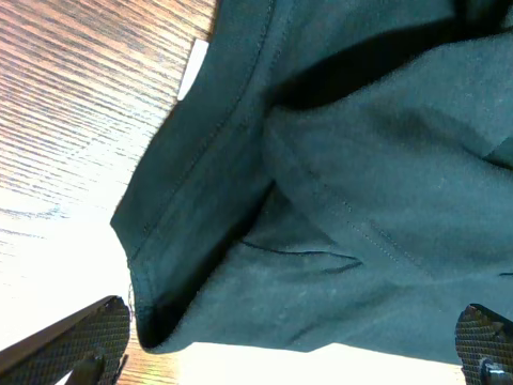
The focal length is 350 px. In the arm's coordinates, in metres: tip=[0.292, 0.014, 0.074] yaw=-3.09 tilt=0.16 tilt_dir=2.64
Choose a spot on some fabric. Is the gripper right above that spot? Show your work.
Fabric: at (383, 182)
Where the gripper would land: (271, 177)
Error right in the image ≈ 0.051 m
Error up in the image ≈ 0.000 m
Image right, in the arm's axes = (cos(yaw), sin(yaw)) = (cos(-3.09), sin(-3.09)) = (-0.999, -0.052)
Image up, in the arm's axes = (-sin(yaw), cos(yaw)) = (0.052, -0.999)
Move = error right · image right + error up · image up = 0.051 · (-0.999, -0.052) + 0.000 · (0.052, -0.999) = (-0.051, -0.003) m
Goal = tip + move = (0.292, 0.014) + (-0.051, -0.003) = (0.241, 0.011) m
Distance to move = √((-0.051)² + (-0.003)²) = 0.051 m
Lined up (within 0.02 m)? 0.051 ≥ 0.02, so no
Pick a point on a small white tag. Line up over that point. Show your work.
Small white tag: at (200, 47)
Where the gripper would land: (271, 177)
Error right in the image ≈ -0.027 m
Error up in the image ≈ 0.057 m
Image right, in the arm's axes = (cos(yaw), sin(yaw)) = (cos(-3.09), sin(-3.09)) = (-0.999, -0.052)
Image up, in the arm's axes = (-sin(yaw), cos(yaw)) = (0.052, -0.999)
Move = error right · image right + error up · image up = -0.027 · (-0.999, -0.052) + 0.057 · (0.052, -0.999) = (0.030, -0.056) m
Goal = tip + move = (0.292, 0.014) + (0.030, -0.056) = (0.322, -0.042) m
Distance to move = √(0.030² + (-0.056)²) = 0.064 m
Already lined up (within 0.02 m)? 0.064 ≥ 0.02, so no
